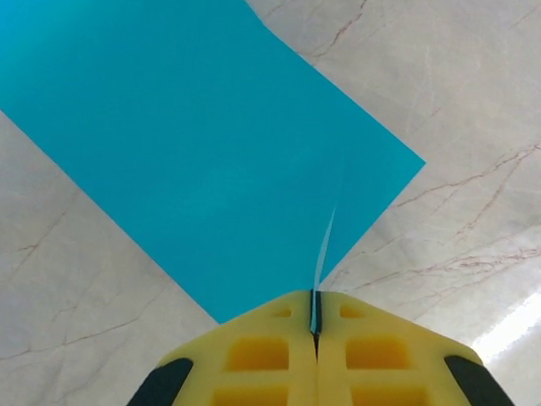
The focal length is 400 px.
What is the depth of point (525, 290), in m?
0.140
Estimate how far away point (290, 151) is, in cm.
15.2
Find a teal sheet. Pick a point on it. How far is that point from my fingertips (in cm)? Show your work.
Where the fingertips would meet: at (317, 314), depth: about 9.3 cm
Teal sheet: at (212, 143), depth: about 15.5 cm
Ahead = object depth - fingertip depth = 15.5 - 9.3 = 6.2 cm
Right of the fingertips: about -4.0 cm
Down from the fingertips: about -4.3 cm
Distance = sqrt(ahead^2 + right^2 + down^2) = sqrt(6.2^2 + (-4.0)^2 + (-4.3)^2) = 8.5 cm
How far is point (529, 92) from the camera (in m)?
0.147
